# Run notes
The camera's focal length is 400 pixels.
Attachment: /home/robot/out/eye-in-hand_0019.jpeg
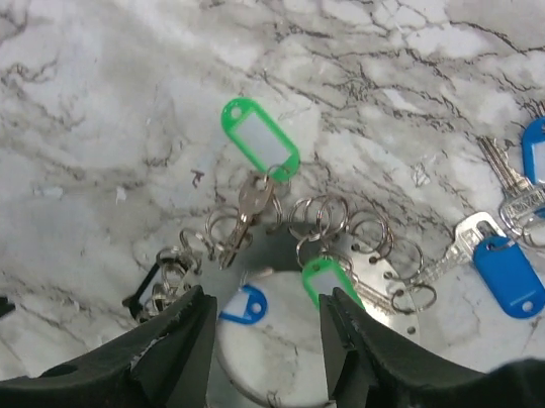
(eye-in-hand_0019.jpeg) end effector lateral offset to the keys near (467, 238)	right by 10 cm
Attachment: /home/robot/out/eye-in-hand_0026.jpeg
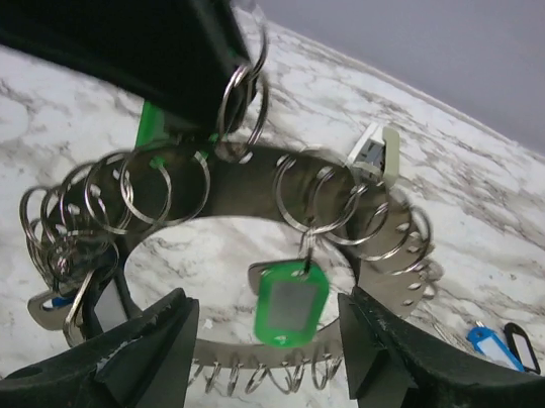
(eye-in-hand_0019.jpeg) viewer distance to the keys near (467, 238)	20 cm
